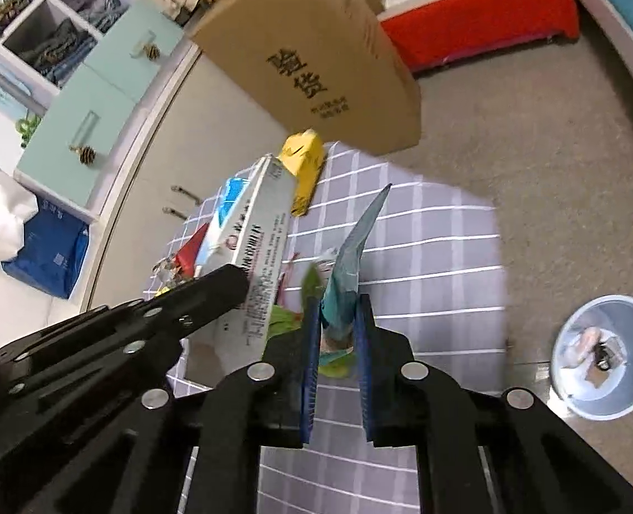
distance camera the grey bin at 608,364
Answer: The depth is 59.2 cm.
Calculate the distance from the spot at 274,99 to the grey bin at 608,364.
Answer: Roughly 133.0 cm in a straight line.
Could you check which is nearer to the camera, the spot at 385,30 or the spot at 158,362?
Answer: The spot at 158,362 is the nearer one.
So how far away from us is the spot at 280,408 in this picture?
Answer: About 7.4 cm from the camera.
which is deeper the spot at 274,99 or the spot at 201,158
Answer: I think the spot at 274,99.
